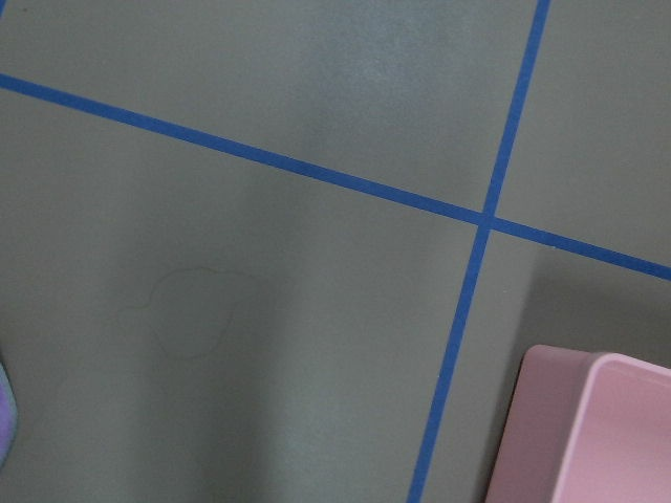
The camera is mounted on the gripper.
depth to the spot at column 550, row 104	37.9 cm
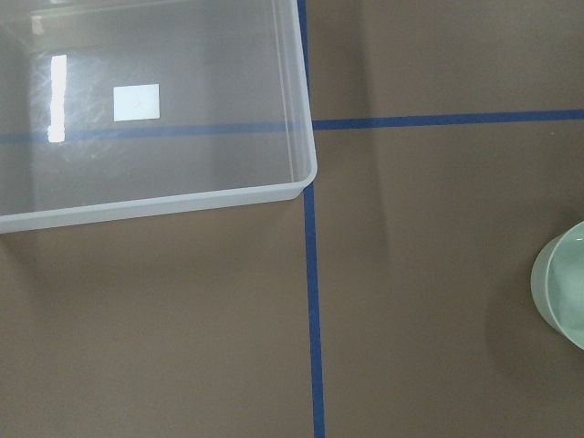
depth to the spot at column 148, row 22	42.9 cm
